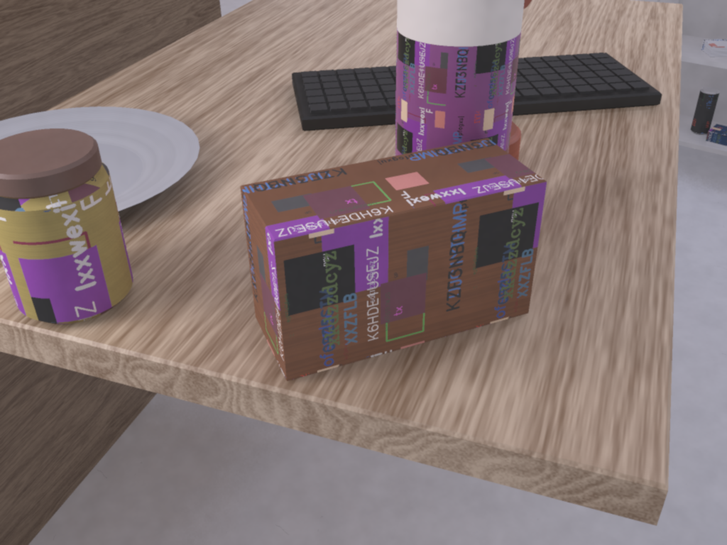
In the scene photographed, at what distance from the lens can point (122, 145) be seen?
0.67 m

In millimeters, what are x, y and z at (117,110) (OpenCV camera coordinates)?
(-233, -153, 703)

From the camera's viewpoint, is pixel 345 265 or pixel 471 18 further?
pixel 471 18

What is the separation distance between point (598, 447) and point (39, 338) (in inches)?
13.15

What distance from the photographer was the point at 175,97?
78.0 centimetres

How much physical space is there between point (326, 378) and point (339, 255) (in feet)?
0.25

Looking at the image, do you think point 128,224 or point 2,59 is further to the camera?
point 2,59

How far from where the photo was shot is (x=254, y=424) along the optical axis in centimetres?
129.4

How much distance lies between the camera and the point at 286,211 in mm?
386

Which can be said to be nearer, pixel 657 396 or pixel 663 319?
pixel 657 396

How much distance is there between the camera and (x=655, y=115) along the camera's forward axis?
724 mm

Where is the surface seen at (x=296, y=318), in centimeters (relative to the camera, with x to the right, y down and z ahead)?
(-3.5, 2.4, 39.3)

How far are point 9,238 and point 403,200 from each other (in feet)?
0.74

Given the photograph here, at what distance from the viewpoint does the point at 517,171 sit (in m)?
0.42

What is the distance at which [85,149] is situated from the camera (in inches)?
16.84

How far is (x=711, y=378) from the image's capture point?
4.518ft

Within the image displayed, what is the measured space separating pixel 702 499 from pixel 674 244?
0.78m
